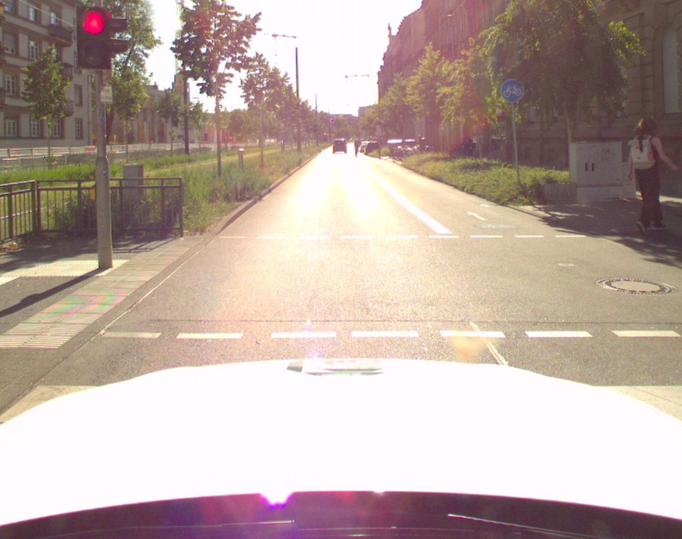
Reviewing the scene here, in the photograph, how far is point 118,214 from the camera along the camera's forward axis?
34.2ft

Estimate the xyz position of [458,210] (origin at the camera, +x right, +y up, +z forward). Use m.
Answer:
(2.59, 1.31, 13.02)

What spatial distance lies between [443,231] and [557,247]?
6.90 feet

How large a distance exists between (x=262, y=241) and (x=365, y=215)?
356cm

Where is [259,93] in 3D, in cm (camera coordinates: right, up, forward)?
(-365, 767, 2497)

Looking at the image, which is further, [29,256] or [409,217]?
[409,217]

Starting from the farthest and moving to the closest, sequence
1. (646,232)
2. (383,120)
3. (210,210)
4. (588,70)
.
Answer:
(383,120), (588,70), (210,210), (646,232)

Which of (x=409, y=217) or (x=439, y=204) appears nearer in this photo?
(x=409, y=217)

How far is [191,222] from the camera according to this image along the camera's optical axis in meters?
10.5

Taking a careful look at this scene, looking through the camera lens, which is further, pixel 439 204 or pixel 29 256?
pixel 439 204

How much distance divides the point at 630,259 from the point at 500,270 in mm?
1987

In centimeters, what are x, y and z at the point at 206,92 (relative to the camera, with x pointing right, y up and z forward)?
(-390, 497, 1605)

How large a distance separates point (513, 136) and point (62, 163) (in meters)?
26.3

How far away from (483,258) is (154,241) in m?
4.88

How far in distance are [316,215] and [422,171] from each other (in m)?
16.5

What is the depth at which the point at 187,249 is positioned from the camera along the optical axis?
847 centimetres

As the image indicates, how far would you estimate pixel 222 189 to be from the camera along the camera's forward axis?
14133mm

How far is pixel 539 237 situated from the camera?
371 inches

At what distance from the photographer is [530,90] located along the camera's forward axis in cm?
1613

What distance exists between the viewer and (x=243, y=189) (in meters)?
15.0

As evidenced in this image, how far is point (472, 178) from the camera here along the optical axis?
1885 centimetres

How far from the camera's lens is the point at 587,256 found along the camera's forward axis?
7.97 metres

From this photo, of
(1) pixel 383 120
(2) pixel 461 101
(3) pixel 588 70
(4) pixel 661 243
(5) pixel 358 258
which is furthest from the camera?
(1) pixel 383 120
